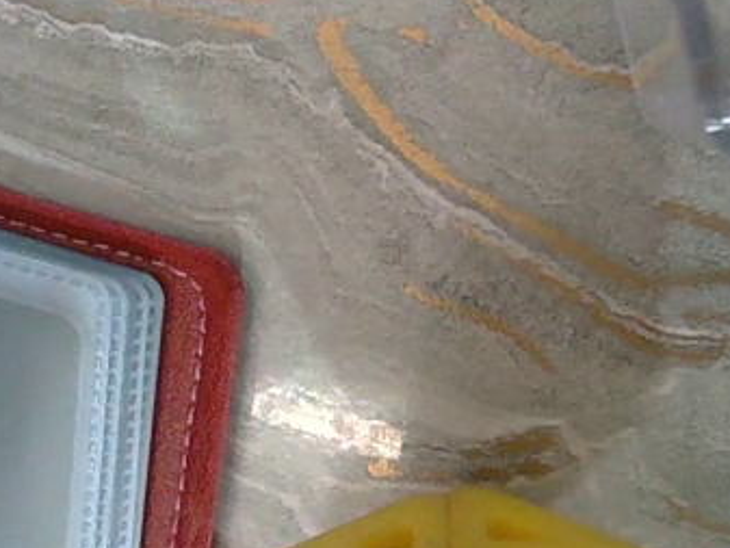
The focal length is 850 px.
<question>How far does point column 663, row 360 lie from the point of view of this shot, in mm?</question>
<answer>Approximately 85 millimeters.</answer>
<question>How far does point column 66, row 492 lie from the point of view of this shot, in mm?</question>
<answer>Approximately 98 millimeters.</answer>
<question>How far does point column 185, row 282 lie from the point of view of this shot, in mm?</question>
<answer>Approximately 94 millimeters.</answer>
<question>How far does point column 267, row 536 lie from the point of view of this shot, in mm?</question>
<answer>Approximately 108 millimeters.</answer>
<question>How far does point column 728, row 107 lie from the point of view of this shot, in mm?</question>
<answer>Approximately 76 millimeters.</answer>
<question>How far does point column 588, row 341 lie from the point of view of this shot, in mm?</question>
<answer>Approximately 87 millimeters.</answer>
